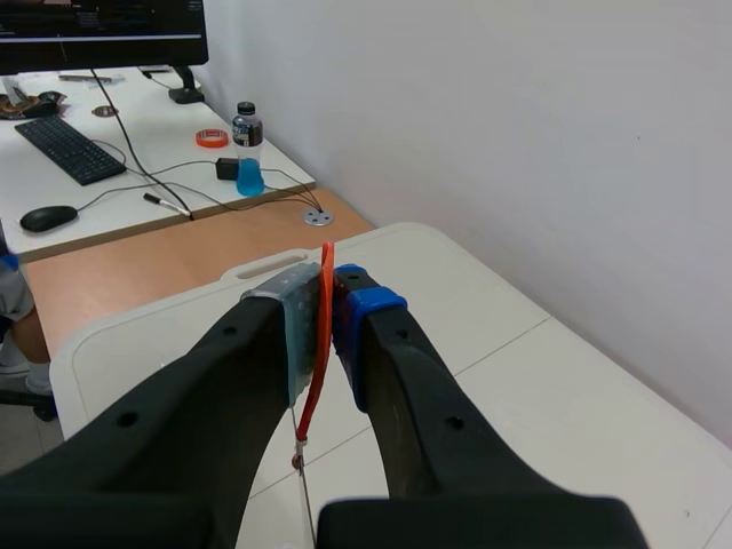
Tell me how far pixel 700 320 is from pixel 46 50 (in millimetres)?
1500

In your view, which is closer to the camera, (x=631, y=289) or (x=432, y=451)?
(x=432, y=451)

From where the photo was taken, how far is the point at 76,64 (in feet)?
3.832

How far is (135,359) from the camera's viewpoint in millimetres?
469

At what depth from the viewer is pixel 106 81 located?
156.7 cm

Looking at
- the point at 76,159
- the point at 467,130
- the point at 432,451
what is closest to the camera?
the point at 432,451

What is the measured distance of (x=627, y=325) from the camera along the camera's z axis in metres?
0.653

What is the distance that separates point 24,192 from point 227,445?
1.234 meters

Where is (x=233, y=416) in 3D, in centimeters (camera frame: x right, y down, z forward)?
(-2.6, 2.7, 8.3)

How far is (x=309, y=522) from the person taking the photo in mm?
378

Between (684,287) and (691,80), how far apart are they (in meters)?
0.252

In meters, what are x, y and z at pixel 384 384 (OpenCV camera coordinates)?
(0.002, 0.022, 0.087)

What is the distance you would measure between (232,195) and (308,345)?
1066 millimetres

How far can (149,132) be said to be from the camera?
1.315 meters

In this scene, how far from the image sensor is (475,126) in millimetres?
749

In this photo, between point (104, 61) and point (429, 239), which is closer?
point (429, 239)

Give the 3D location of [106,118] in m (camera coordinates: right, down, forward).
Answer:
(-0.815, -0.471, 1.356)

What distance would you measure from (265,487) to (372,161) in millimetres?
759

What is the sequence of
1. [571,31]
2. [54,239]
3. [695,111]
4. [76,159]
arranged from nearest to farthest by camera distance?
[695,111], [571,31], [54,239], [76,159]

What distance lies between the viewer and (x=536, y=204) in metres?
0.707

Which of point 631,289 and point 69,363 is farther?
point 631,289

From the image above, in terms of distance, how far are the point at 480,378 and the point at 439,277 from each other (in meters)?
0.171

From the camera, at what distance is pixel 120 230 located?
3.146ft
